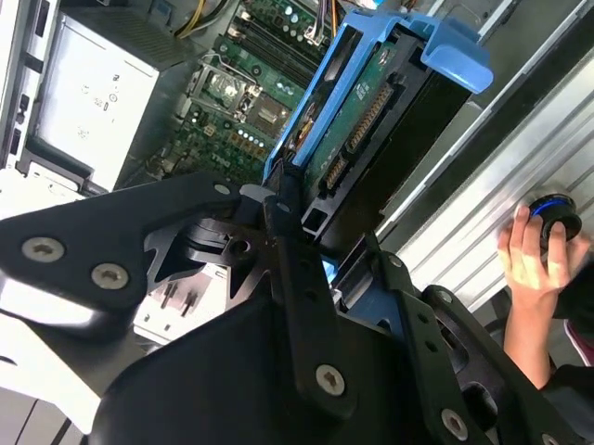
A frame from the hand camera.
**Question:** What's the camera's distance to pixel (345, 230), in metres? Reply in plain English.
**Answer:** From the viewpoint of this photo, pixel (345, 230) is 0.139 metres away.

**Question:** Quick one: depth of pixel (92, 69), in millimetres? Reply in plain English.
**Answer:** The distance from the camera to pixel (92, 69) is 294 millimetres.

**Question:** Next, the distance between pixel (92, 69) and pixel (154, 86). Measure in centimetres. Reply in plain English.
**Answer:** The distance of pixel (92, 69) from pixel (154, 86) is about 5.0 centimetres.

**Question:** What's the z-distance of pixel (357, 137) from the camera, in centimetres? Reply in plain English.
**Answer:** The distance between the lens and pixel (357, 137) is 12.6 centimetres.

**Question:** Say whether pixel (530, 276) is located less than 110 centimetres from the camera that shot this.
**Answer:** yes

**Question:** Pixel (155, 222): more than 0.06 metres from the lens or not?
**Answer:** yes

